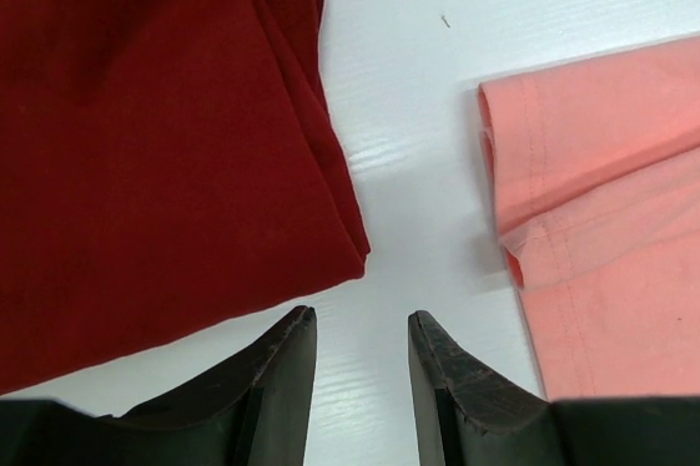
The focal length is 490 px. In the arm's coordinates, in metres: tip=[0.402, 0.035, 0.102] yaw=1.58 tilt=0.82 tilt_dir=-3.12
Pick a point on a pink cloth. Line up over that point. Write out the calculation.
Pink cloth: at (634, 157)
Spot straight below the gripper: (371, 284)
Gap right in the image ≈ 0.123 m
Gap up in the image ≈ 0.060 m
Image right, in the arm's axes = (cos(yaw), sin(yaw)) = (cos(1.58), sin(1.58)) = (-0.009, 1.000)
Image up, in the arm's axes = (-sin(yaw), cos(yaw)) = (-1.000, -0.009)
Move = gap right * image right + gap up * image up = 0.123 * (-0.009, 1.000) + 0.060 * (-1.000, -0.009) = (-0.061, 0.122) m
Target = tip + move = (0.402, 0.035) + (-0.061, 0.122) = (0.341, 0.157) m
Distance to move = sqrt((-0.061)^2 + 0.122^2) = 0.136 m
Lined up before the move (within 0.02 m)? 0.136 >= 0.02, so no
